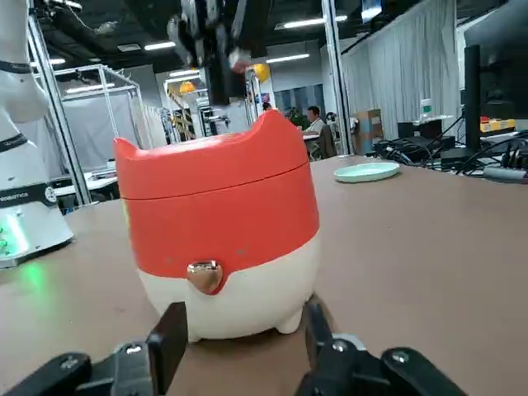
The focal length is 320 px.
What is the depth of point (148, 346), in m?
0.109
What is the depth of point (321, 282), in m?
0.363
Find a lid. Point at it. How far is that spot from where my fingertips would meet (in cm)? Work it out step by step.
Where the fingertips would meet: at (247, 311), depth ~ 15.6 cm
Lid: at (215, 162), depth ~ 21.4 cm
Ahead = object depth - fingertip depth = 21.4 - 15.6 = 5.8 cm
Right of the fingertips ~ -2.4 cm
Down from the fingertips ~ -7.9 cm
Total distance = sqrt(ahead**2 + right**2 + down**2) = sqrt(5.8**2 + (-2.4)**2 + (-7.9)**2) = 10.1 cm
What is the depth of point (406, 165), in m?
0.949
